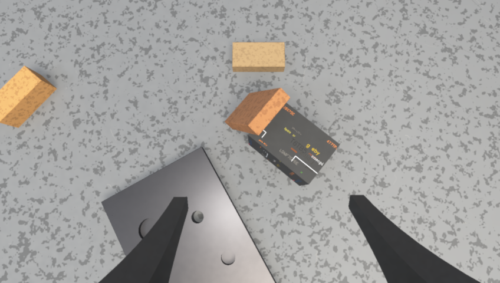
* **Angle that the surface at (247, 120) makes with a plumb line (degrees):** 26
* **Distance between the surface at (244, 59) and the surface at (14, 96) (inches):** 11.6
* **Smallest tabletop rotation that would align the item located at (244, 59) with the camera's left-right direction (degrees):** 0
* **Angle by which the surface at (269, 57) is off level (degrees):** 0
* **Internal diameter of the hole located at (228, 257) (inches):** 0.7
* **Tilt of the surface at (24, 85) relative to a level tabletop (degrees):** 0
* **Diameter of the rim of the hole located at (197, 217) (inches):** 0.6
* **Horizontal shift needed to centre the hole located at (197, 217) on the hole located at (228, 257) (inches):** 2.4
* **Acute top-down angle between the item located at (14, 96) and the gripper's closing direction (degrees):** 50
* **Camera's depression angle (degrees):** 80
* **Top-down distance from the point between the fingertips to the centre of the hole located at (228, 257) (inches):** 3.1
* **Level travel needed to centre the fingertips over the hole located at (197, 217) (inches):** 3.0
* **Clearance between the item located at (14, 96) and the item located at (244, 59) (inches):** 9.6
